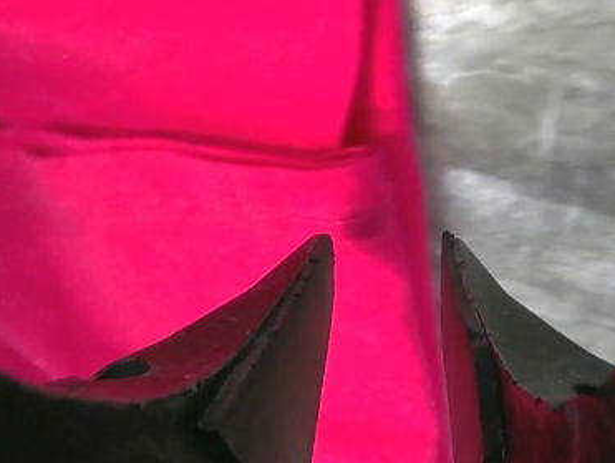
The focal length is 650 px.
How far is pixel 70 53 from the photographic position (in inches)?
7.42

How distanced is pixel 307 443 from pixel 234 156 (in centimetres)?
8.0

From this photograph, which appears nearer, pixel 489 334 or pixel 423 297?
pixel 489 334

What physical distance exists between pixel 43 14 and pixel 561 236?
0.504 ft

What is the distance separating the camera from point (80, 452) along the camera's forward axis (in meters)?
0.051

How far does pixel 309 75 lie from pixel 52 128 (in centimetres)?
9.1

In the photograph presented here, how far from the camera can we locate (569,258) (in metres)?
0.161

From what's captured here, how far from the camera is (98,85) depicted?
0.189 meters

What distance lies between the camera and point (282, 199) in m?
0.175

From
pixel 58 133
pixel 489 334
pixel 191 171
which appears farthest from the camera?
pixel 58 133

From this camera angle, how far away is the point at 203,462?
6.7cm

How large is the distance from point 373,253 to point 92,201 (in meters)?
0.089

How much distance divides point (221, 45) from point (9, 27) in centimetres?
7.3

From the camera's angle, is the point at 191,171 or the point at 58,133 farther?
the point at 58,133

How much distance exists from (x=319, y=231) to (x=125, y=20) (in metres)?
0.075

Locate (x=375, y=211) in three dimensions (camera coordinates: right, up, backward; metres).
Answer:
(0.018, 0.005, -0.168)

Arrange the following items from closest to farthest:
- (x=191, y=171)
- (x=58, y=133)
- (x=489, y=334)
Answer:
1. (x=489, y=334)
2. (x=191, y=171)
3. (x=58, y=133)

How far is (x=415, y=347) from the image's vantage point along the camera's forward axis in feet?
0.613

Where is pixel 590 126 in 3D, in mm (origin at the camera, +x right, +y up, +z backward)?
(65, 24, -142)

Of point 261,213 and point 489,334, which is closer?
point 489,334

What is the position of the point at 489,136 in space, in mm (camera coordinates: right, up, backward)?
(45, 23, -156)

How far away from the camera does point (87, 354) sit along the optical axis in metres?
0.249

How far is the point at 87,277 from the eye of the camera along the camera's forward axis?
0.750ft
